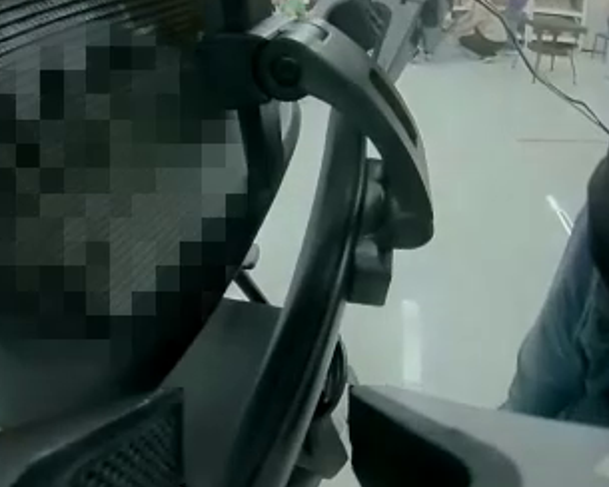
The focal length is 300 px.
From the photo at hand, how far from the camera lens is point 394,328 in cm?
127.3

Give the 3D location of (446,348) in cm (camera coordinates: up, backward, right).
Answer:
(-42.0, -116.2, 58.1)

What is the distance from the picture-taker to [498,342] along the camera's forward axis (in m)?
1.131

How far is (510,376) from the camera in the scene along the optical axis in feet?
3.333

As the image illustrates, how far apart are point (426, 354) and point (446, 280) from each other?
1.330ft

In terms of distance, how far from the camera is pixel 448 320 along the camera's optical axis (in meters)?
1.249

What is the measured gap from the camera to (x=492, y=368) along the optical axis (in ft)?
3.480

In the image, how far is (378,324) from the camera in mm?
1299

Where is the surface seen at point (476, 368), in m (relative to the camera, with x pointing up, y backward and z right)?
(-0.478, -1.076, 0.676)

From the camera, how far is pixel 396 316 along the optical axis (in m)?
1.312

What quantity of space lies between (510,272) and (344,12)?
4.867 ft

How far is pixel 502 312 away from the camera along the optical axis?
4.011 ft
